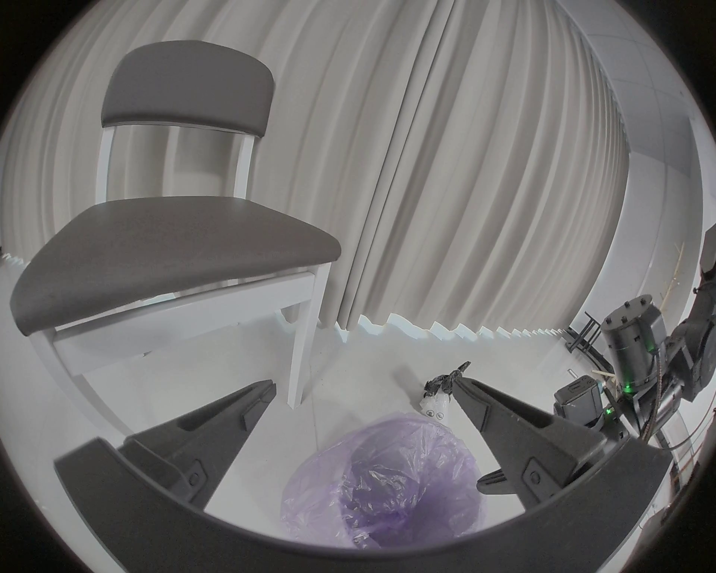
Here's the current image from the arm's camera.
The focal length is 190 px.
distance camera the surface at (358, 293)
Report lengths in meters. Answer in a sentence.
The range from the camera to the surface at (358, 293) is 0.670 meters.

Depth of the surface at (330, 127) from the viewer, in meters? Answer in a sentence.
The z-distance from the camera to the surface at (330, 127) is 0.415 meters.

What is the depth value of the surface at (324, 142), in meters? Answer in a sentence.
From the viewpoint of this photo, the surface at (324, 142) is 0.434 meters away.

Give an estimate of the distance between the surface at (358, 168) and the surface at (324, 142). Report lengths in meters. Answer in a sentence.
distance from the surface at (358, 168) to the surface at (324, 142) is roughly 0.122 meters

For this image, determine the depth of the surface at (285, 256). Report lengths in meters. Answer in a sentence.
The surface at (285, 256) sits 0.192 meters from the camera.

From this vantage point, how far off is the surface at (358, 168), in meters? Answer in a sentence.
The scene depth at the surface at (358, 168) is 0.509 meters.

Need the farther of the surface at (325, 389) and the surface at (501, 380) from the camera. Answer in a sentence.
Depth comparison of the surface at (325, 389) and the surface at (501, 380): the farther is the surface at (501, 380).

